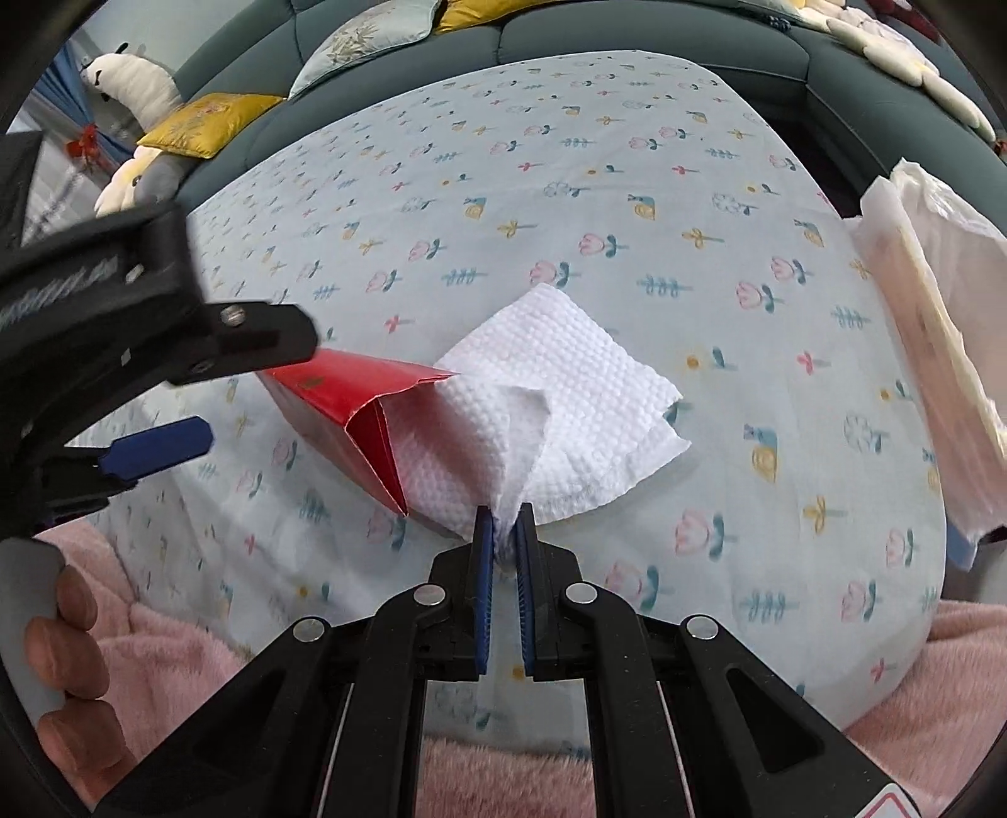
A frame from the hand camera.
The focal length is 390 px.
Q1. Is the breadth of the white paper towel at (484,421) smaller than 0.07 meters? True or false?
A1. False

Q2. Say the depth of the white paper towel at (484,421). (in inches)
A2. Looks like 4.2 inches.

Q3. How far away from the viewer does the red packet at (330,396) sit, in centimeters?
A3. Roughly 9.7 centimeters from the viewpoint.

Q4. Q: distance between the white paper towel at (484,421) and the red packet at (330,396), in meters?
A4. My estimate is 0.043 meters.

